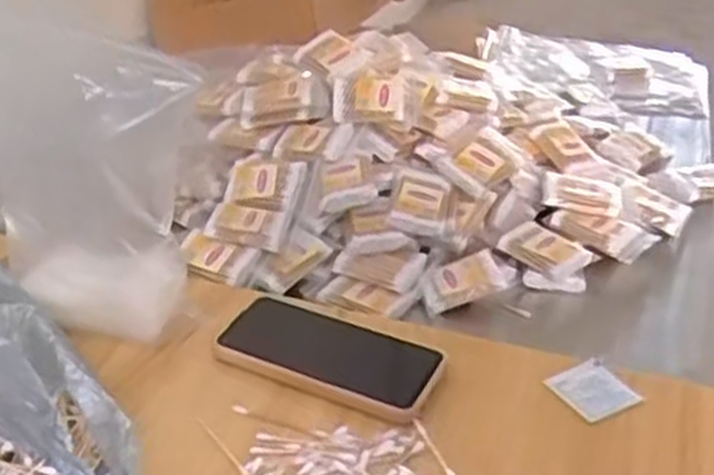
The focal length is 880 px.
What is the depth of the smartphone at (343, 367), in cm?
64.8
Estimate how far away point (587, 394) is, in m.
0.629
